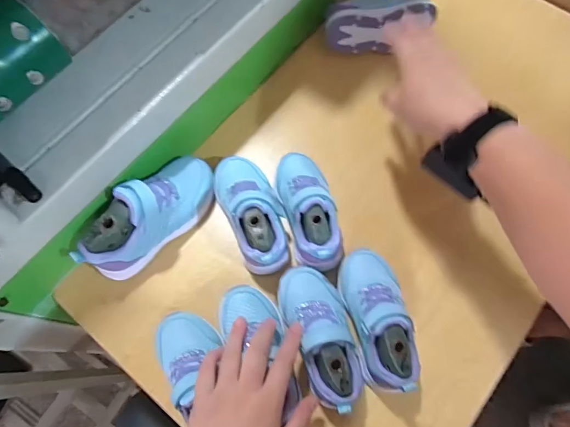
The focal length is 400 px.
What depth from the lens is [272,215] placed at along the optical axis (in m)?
0.471

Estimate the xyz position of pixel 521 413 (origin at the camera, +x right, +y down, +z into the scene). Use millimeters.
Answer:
(652, 552, 1107)

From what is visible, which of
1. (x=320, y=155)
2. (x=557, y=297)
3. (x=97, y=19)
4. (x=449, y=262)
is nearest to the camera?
(x=557, y=297)

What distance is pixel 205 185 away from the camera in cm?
50.9

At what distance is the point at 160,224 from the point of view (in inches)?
18.65

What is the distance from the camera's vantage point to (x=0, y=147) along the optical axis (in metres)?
0.416

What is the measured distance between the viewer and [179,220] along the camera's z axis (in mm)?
498

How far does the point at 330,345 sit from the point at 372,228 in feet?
0.629

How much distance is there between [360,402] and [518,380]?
947mm

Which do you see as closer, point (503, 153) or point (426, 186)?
point (503, 153)

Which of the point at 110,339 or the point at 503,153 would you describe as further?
the point at 110,339

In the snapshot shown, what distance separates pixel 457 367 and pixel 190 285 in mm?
332

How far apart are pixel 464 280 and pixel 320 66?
36.3 centimetres

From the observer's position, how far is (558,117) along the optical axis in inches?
22.02

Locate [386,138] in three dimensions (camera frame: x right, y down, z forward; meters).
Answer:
(0.141, -0.106, 0.561)

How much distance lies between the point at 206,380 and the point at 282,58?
0.454 m

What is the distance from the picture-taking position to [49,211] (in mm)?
411

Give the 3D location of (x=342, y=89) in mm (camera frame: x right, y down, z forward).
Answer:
(85, -182, 590)

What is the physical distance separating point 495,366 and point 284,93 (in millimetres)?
449

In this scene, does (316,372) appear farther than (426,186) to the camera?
No

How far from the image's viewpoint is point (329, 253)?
43.7cm

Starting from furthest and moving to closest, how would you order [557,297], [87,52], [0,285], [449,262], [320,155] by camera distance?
[320,155]
[449,262]
[87,52]
[0,285]
[557,297]

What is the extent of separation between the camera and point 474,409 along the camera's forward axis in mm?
440
